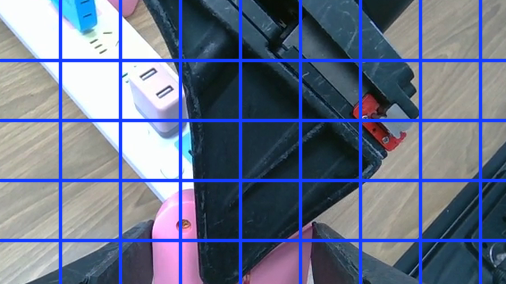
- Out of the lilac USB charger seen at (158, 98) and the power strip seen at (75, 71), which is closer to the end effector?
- the lilac USB charger
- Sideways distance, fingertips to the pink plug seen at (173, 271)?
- 0.024 metres left, more or less.
